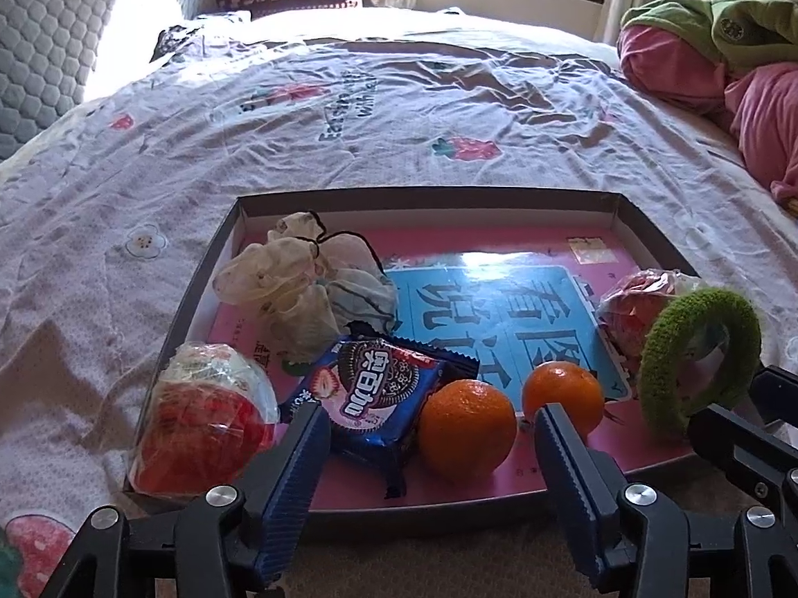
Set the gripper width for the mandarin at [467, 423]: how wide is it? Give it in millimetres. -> 38
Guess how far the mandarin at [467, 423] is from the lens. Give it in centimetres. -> 15.3
